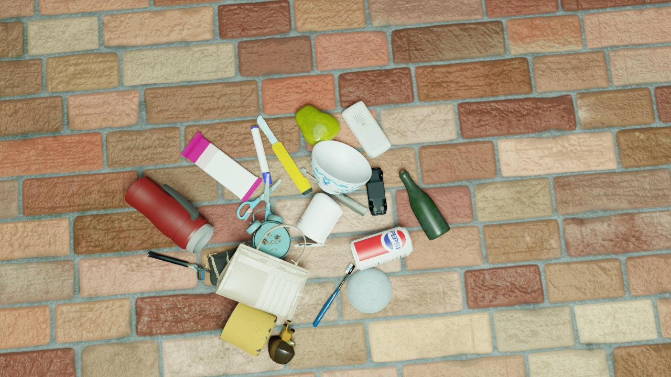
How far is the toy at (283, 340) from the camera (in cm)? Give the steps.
Edge pixels: (284, 323), (284, 364)
True size across the line of sight ≈ 9.2 cm
Size in pixels = 364 - 323 = 41 px
Focal length ≈ 480 px
Depth = focal length × true size / size in pixels = 480 × 9.2 / 41 = 107.7 cm
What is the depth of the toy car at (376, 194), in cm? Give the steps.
Edge pixels: (373, 167), (378, 215)
True size across the line of sight ≈ 11.3 cm
Size in pixels = √((378 - 373)² + (215 - 167)²) = 48 px
Depth = focal length × true size / size in pixels = 480 × 11.3 / 48 = 113.0 cm
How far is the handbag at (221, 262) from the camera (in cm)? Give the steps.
Edge pixels: (236, 246), (213, 285)
True size across the line of sight ≈ 10.4 cm
Size in pixels = √((236 - 213)² + (285 - 246)²) = 45 px
Depth = focal length × true size / size in pixels = 480 × 10.4 / 45 = 110.9 cm
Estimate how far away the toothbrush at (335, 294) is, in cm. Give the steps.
Edge pixels: (353, 264), (314, 327)
True size across the line of sight ≈ 17.1 cm
Size in pixels = √((353 - 314)² + (327 - 264)²) = 74 px
Depth = focal length × true size / size in pixels = 480 × 17.1 / 74 = 110.9 cm
